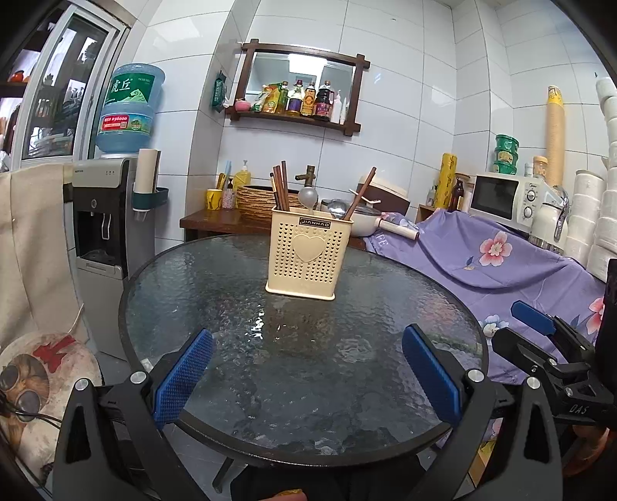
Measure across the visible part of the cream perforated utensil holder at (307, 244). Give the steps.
Real size ≈ 13.1 cm
Opposite edges: (270, 248), (343, 258)
Size in pixels = √((343 − 270)² + (258 − 248)²) = 74 px
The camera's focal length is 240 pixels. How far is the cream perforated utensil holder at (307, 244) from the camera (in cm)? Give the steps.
Depth = focal length × real size / size in pixels = 240 × 13.1 / 74 = 42.5 cm
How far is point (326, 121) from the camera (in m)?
1.127
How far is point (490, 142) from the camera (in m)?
0.926
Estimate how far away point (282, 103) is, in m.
1.092
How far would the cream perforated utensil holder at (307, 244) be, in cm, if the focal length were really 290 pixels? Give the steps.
Depth = focal length × real size / size in pixels = 290 × 13.1 / 74 = 51.3 cm
